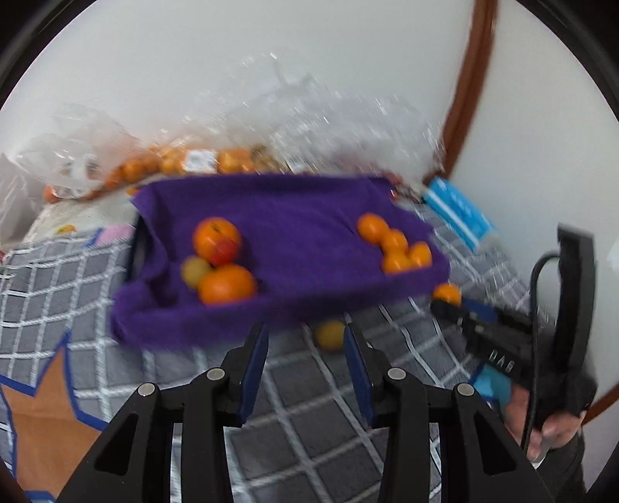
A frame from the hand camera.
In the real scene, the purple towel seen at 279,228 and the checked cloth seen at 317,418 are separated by 20.3 centimetres, point to point.
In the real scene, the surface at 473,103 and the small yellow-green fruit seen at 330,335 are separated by 74.1 centimetres, point to point.
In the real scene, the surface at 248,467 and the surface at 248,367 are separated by 8.3 centimetres, point to point.
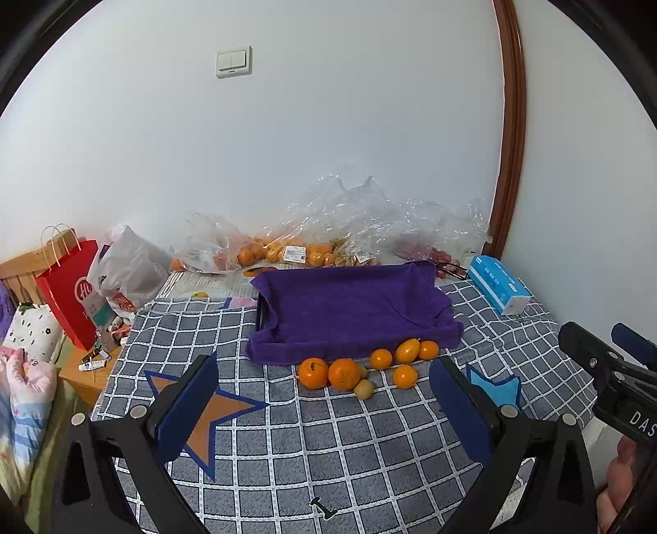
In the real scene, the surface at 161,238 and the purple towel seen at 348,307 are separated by 58.0 centimetres, point to point.
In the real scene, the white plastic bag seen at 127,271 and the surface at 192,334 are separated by 31.9 centimetres, point to point.
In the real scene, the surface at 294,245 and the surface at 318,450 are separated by 46.0 centimetres, point to point.
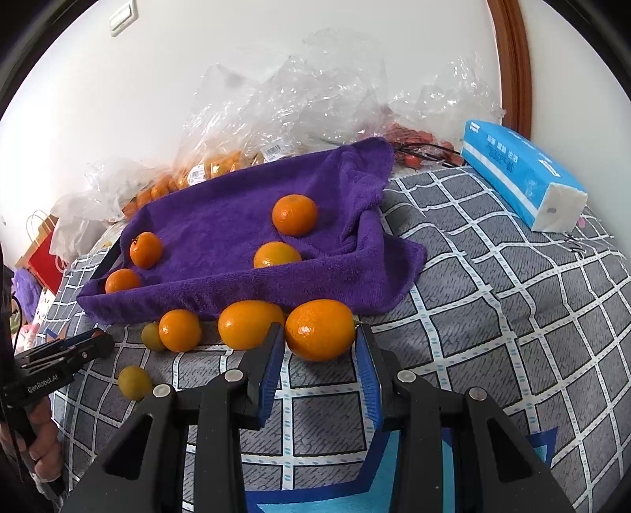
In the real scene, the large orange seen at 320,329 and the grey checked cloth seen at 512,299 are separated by 12.4 centimetres, point to point.
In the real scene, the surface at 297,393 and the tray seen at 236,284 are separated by 7.6 centimetres, point to point.
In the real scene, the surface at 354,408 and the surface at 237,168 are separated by 38.1 centimetres, point to point.
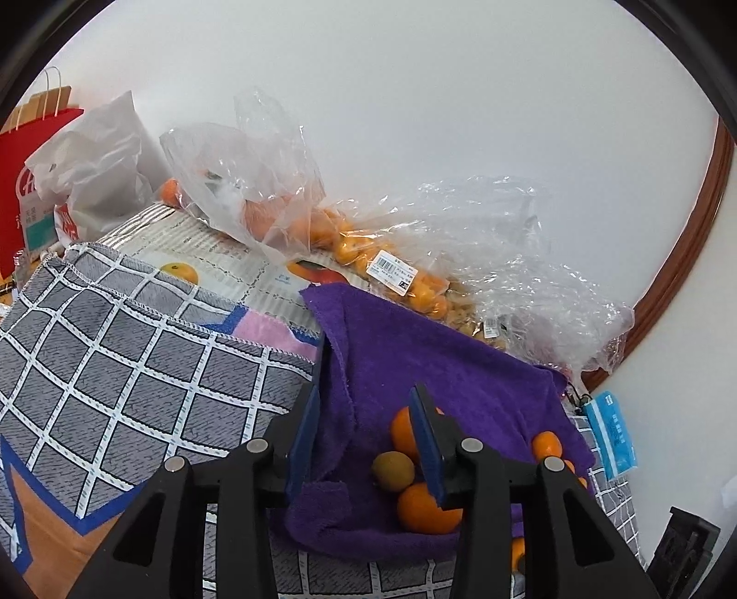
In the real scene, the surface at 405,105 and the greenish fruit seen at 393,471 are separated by 41.2 centimetres, point to point.
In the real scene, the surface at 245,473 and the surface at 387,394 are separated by 17.3 centimetres, point to point.
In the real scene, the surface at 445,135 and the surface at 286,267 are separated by 28.4 centimetres, point to point.
